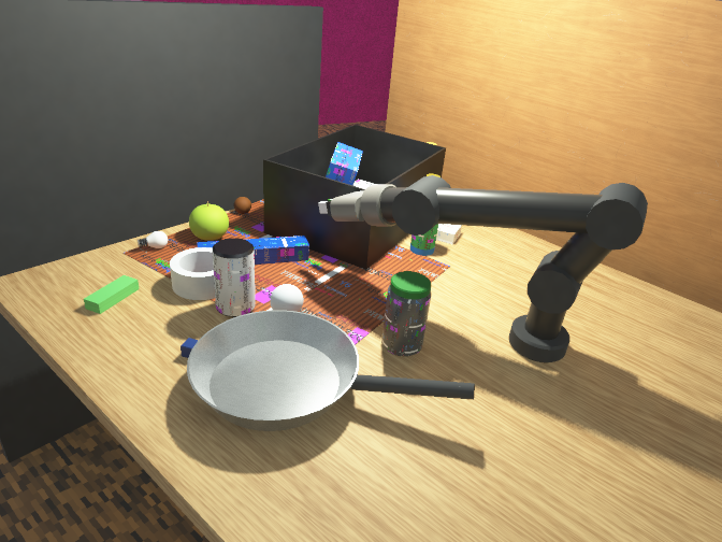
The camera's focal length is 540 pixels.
**Question:** How far away from the viewer does the jar located at column 406, row 313 sit, in meters?
**Answer:** 0.831

**Question:** Which object, pixel column 698, row 257 or pixel column 548, row 296, has more distance to the camera?
**Answer:** pixel column 698, row 257

**Question:** Estimate depth: the block located at column 111, row 294. Report lengths in meters.
**Answer:** 0.937

**Question:** The ball located at column 286, row 298 vs pixel column 340, row 244, which is nearer the lens?
**Answer:** ball located at column 286, row 298

